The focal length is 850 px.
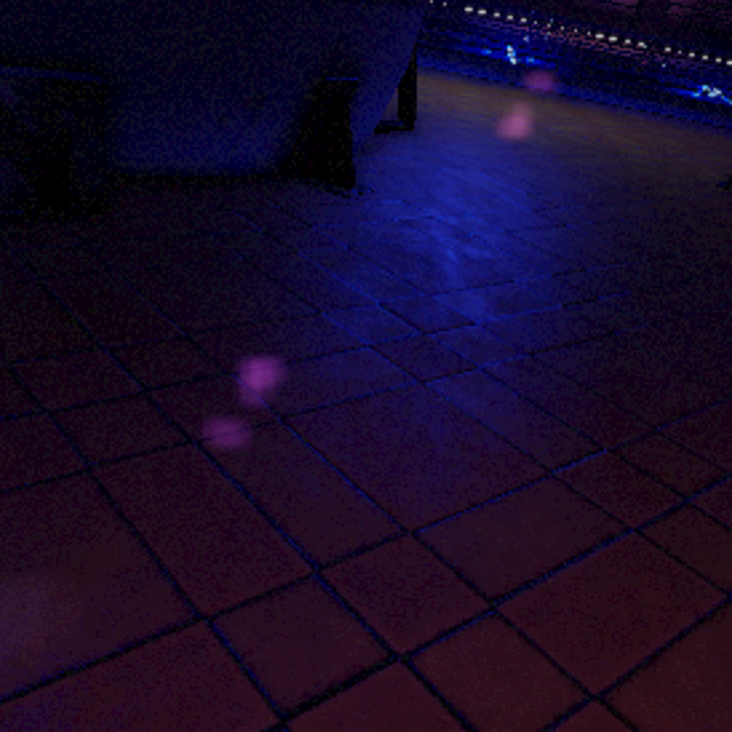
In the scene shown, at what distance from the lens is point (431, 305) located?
5.49 meters

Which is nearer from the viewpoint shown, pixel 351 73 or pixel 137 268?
pixel 137 268

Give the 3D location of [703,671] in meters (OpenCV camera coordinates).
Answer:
(1.15, 1.00, 3.03)

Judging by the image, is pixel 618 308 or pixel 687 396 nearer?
pixel 687 396

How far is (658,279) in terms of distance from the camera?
6871mm

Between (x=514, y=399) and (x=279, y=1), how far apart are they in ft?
12.5

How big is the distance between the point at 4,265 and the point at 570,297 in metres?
3.71

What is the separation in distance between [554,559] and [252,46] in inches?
186

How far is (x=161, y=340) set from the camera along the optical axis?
444 cm

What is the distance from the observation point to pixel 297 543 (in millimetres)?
3250

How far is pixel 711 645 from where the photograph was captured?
10.3ft

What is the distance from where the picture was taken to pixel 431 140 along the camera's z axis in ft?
34.0

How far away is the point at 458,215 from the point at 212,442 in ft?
14.4

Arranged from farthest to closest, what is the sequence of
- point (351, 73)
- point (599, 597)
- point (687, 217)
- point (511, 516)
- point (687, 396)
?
point (687, 217)
point (351, 73)
point (687, 396)
point (511, 516)
point (599, 597)

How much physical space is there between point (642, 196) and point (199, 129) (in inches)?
213

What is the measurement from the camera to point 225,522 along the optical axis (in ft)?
10.8

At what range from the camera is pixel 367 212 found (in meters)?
7.09

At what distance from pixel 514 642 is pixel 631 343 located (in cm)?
301

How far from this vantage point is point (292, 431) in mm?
3901

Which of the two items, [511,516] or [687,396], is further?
[687,396]

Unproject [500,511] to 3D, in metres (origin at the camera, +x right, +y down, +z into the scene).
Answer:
(0.56, 0.57, 3.64)

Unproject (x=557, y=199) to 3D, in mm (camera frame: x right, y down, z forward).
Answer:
(2020, -1789, 8747)

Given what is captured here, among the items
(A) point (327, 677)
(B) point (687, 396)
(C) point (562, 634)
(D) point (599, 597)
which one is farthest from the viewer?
(B) point (687, 396)
